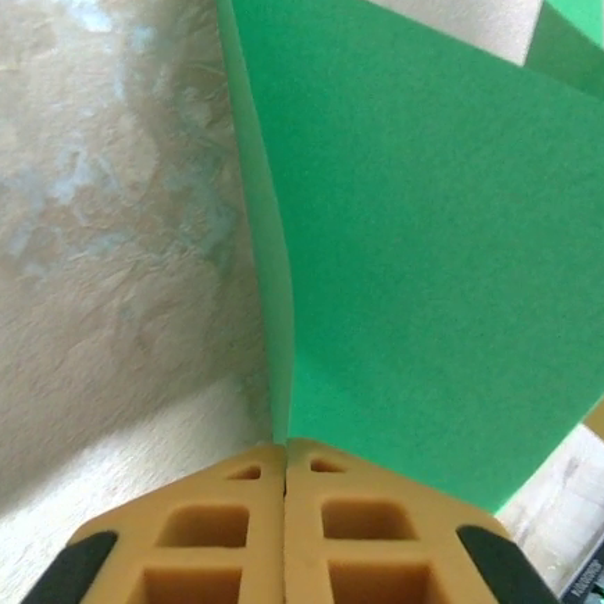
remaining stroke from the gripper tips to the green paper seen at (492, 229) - 1.1 centimetres.
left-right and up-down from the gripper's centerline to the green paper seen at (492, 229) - 3.3 centimetres to the right, 4.0 centimetres up.
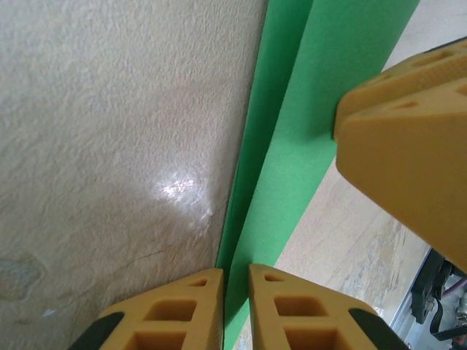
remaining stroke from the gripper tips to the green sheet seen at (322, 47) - 1.5 centimetres.
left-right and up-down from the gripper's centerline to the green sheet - 2.4 centimetres to the right, 6.9 centimetres up.
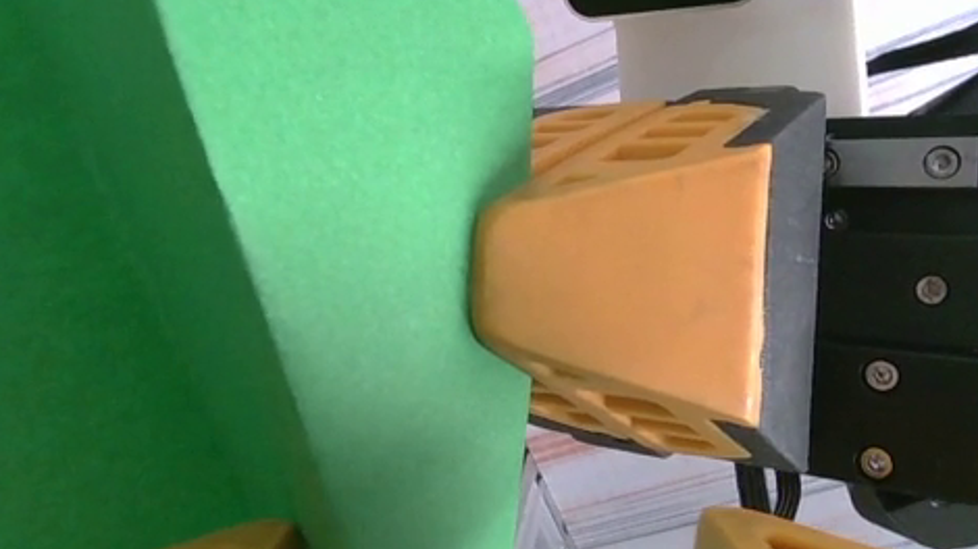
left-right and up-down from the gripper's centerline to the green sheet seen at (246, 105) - 2.1 centimetres to the left, 5.3 centimetres up.
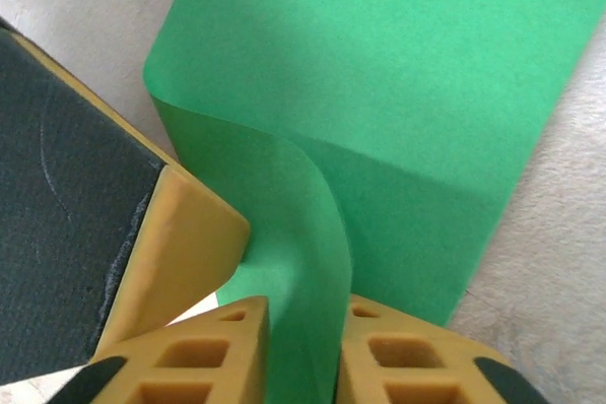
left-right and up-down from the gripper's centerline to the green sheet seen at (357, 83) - 1.3 centimetres to the right, 4.9 centimetres up.
